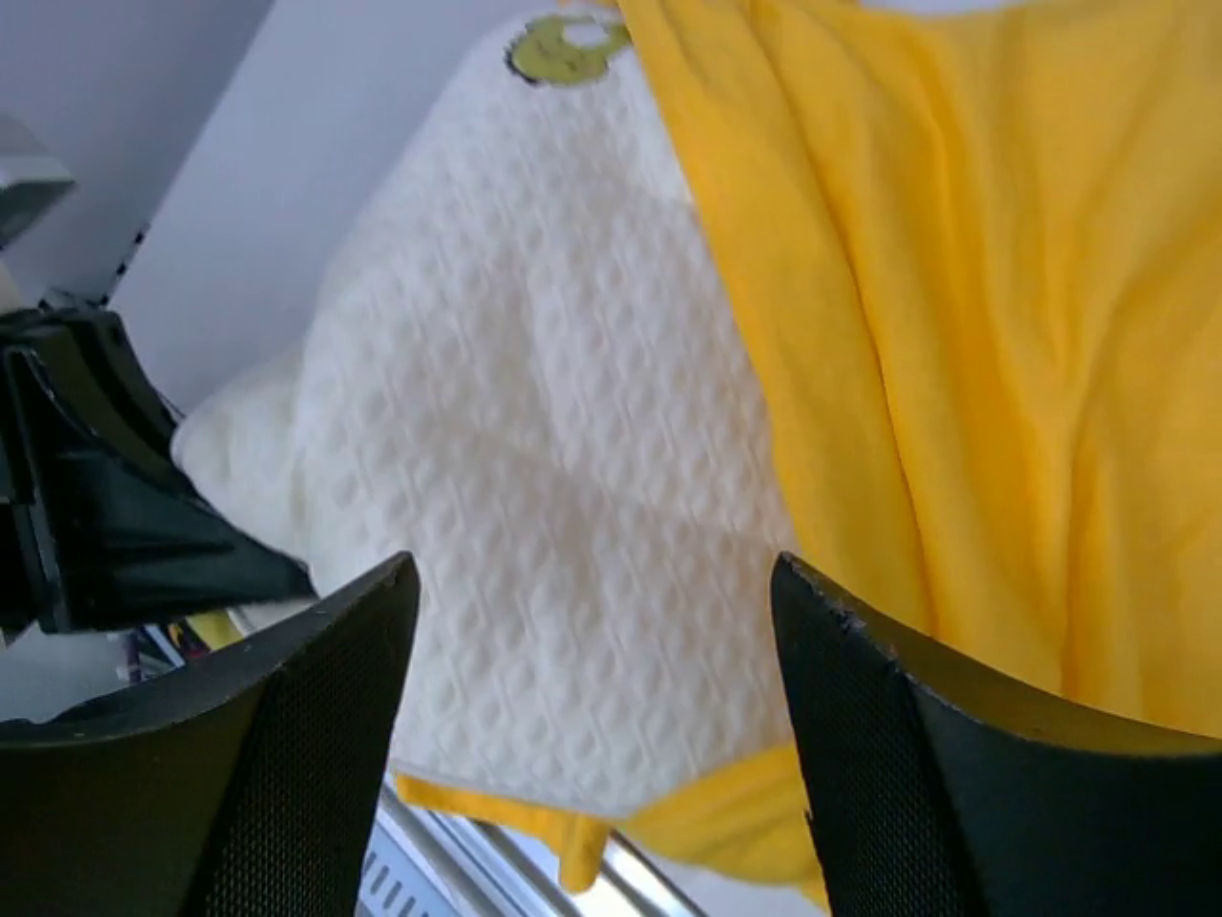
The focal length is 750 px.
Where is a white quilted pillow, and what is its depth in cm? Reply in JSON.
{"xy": [520, 402], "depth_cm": 26.9}
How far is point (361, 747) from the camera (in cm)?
11.5
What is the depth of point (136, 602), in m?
0.260
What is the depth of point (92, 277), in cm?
62.5
